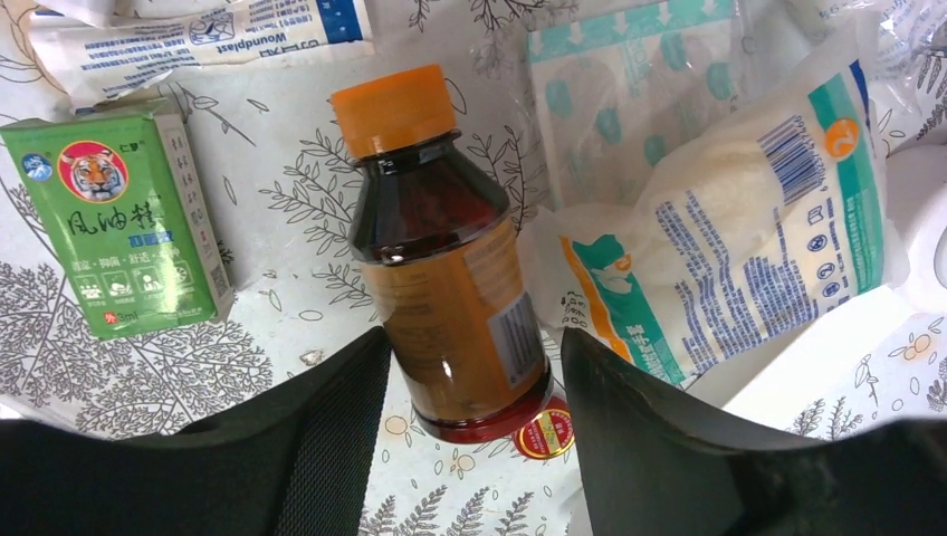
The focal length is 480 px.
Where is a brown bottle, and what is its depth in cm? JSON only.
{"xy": [446, 279], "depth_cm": 11.0}
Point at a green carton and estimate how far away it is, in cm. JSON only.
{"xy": [112, 222], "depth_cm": 12.2}
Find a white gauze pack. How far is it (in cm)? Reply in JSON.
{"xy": [738, 222], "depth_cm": 12.9}
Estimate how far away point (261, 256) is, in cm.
15.1
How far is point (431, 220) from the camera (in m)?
0.11
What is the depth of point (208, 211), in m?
0.14
